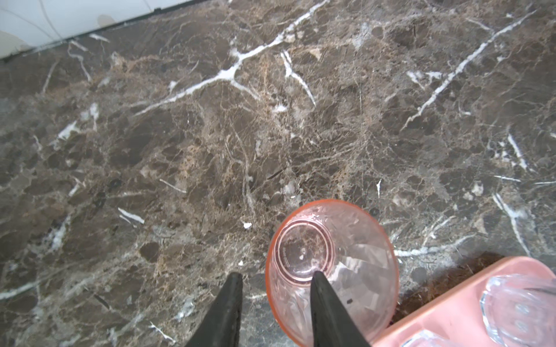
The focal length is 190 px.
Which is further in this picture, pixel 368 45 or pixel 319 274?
pixel 368 45

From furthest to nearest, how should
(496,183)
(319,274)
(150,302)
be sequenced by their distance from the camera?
(496,183) > (150,302) > (319,274)

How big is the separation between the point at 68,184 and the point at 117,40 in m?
0.148

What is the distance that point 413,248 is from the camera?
189 millimetres

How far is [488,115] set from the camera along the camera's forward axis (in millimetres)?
226

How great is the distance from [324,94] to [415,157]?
0.381 feet

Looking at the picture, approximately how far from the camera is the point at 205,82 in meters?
0.207

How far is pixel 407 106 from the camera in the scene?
0.723 ft

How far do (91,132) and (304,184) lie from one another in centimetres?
21.1

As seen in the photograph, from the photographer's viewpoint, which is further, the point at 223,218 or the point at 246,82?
the point at 246,82

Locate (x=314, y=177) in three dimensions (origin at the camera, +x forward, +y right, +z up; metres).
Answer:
(0.195, 0.038, -0.003)

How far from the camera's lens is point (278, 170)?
0.636ft

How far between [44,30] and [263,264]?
335mm

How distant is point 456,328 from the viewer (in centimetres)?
17.4

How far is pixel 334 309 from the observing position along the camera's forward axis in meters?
0.070

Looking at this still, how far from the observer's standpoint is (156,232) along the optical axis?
174 mm

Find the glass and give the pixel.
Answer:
(331,255)

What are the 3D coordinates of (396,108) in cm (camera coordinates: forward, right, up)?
(21.9, 13.6, 6.9)
